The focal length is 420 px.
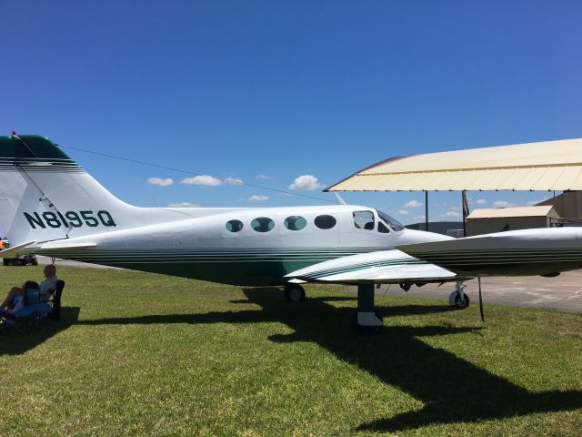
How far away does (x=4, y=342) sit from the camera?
783 centimetres

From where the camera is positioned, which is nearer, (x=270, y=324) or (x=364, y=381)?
(x=364, y=381)

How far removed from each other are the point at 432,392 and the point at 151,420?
3425mm

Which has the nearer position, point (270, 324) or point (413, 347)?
point (413, 347)

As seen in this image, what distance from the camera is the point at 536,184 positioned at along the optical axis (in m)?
5.70

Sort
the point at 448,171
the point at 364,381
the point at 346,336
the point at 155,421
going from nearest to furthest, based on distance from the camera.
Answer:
1. the point at 155,421
2. the point at 364,381
3. the point at 448,171
4. the point at 346,336

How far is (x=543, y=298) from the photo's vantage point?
45.8 ft

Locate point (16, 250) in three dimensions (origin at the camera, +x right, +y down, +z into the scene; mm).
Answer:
(-5978, 704, 9258)

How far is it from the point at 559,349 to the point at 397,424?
4.55 metres

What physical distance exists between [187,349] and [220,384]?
2.00m

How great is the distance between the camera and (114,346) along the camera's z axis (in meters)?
7.65

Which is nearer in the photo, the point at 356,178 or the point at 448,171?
the point at 448,171

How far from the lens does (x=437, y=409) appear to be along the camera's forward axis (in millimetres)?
4918

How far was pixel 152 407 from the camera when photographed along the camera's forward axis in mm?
4914

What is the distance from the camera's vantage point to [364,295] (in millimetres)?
8750

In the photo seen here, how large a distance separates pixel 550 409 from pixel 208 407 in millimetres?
3952

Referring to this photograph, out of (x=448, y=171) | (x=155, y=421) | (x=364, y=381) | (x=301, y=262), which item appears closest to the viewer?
(x=155, y=421)

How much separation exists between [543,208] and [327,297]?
27805 millimetres

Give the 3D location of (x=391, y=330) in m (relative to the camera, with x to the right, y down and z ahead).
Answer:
(2.14, 2.39, 9.03)

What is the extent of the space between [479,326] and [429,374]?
3.72m

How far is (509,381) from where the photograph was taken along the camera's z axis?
5797 millimetres

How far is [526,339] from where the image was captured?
26.4ft

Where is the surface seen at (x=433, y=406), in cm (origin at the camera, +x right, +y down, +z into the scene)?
(168, 221, 500)
